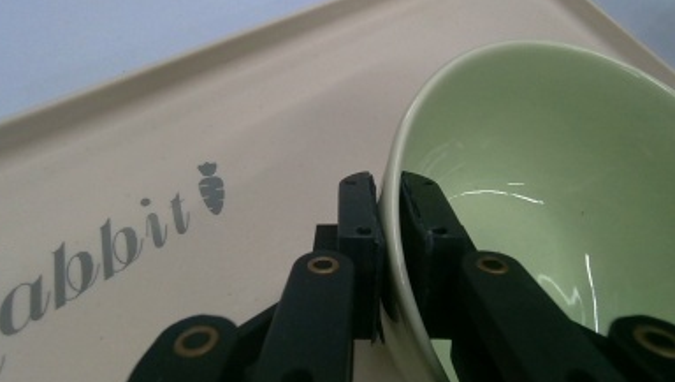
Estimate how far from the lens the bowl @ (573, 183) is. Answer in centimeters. 13 cm
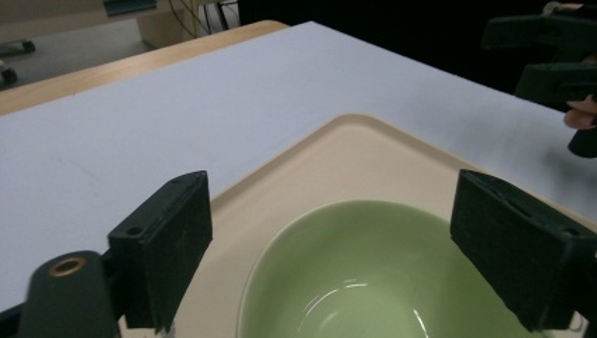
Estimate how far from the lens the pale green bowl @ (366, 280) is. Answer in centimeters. 18 cm
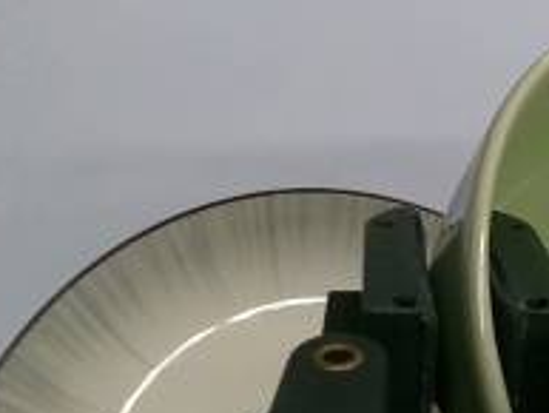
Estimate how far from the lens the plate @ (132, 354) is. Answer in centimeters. 18 cm
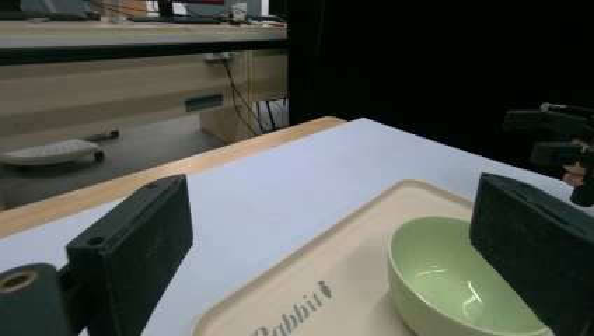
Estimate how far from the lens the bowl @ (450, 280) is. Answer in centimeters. 29 cm
